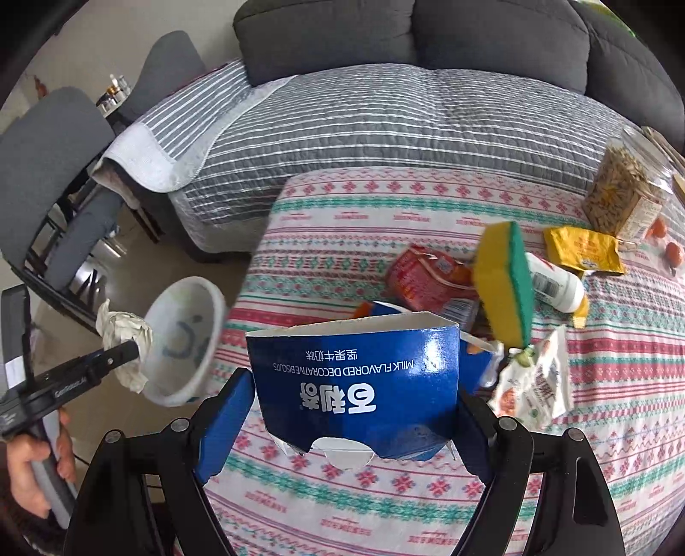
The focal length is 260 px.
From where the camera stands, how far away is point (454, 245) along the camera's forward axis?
25.2cm

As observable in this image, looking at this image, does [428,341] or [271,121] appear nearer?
[428,341]

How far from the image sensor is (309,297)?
25.9 cm

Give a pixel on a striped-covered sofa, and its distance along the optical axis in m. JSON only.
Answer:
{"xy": [385, 124], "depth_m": 0.313}

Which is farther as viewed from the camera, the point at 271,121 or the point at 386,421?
the point at 271,121

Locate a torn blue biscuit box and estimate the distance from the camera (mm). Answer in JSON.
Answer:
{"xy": [355, 372], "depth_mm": 81}

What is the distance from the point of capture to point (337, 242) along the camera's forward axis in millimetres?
286

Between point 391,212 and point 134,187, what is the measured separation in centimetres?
67.1

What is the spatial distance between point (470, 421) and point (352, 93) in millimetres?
525

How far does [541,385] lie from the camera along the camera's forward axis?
0.161 m

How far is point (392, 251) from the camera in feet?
0.867

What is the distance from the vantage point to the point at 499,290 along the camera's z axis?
0.142 metres

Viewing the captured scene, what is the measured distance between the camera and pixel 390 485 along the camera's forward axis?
163mm

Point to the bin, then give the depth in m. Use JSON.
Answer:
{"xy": [184, 337], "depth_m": 0.401}

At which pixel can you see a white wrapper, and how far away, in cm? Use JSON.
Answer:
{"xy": [534, 385], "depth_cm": 16.4}

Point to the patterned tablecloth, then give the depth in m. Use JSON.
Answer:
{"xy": [385, 496], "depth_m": 0.159}

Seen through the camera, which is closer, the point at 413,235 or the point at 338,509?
the point at 338,509

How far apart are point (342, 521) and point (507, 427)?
16.8 cm

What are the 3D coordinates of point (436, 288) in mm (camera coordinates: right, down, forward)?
(73, -9, 199)

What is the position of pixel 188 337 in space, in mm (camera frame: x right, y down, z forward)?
(-275, 66, 406)

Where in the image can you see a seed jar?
[620, 192]

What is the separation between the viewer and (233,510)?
166 millimetres

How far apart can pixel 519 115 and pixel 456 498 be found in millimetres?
513
